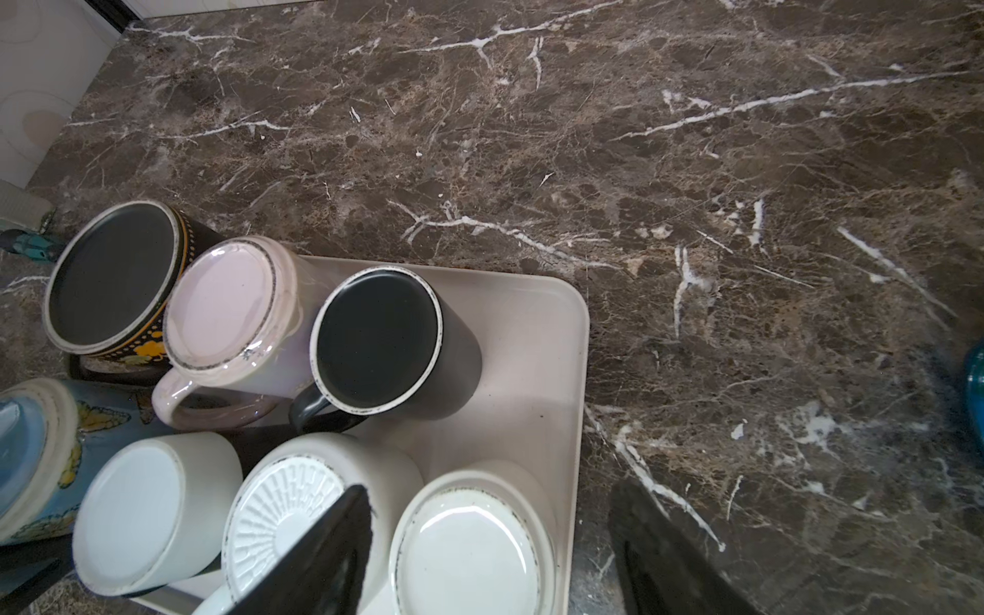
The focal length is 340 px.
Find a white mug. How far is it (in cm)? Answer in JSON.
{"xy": [134, 511], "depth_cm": 17.8}
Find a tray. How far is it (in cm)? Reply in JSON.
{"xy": [532, 329], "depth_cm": 27.1}
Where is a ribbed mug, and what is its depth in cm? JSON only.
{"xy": [287, 506], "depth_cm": 17.9}
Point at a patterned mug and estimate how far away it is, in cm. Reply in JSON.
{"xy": [111, 277], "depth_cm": 22.2}
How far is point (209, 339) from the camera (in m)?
0.185
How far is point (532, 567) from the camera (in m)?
0.155
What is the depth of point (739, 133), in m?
0.296
